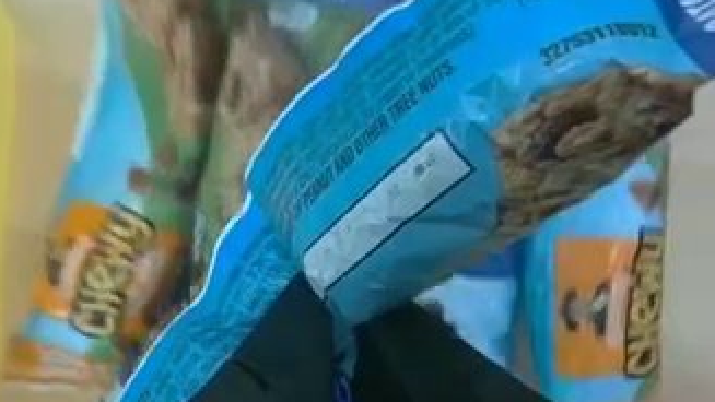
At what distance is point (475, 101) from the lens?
0.075 m

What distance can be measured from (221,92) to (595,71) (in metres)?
0.113

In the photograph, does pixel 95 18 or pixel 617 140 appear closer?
pixel 617 140

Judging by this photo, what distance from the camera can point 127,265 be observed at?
0.565 ft

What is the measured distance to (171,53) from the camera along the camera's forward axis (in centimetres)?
16.8

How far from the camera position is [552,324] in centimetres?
17.2

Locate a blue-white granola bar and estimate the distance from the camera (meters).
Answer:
(501, 127), 0.074 meters

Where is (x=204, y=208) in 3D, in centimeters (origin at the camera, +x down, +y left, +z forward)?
(0.2, 3.8, 17.3)

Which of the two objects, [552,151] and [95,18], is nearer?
[552,151]

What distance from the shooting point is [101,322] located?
17.3cm

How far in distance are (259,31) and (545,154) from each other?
0.108 metres

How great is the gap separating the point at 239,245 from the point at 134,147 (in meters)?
0.083

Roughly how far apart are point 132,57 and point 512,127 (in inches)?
4.91

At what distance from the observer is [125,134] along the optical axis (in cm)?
17.3

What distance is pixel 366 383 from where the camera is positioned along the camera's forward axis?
0.083m

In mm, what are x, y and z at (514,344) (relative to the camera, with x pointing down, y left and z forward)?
(34, -37, 177)

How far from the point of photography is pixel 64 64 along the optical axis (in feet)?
0.592

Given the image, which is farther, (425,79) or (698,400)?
(698,400)
